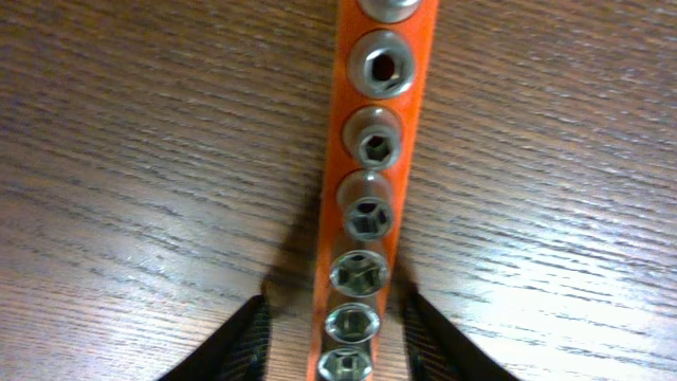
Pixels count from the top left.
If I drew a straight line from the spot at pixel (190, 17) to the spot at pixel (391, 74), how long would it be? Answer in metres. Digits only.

0.043

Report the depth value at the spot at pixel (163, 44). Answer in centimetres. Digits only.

7.2

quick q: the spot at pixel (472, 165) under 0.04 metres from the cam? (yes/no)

no

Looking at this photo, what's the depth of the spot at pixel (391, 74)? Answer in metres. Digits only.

0.059

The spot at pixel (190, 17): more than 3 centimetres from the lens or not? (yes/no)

yes

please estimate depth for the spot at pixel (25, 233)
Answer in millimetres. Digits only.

93

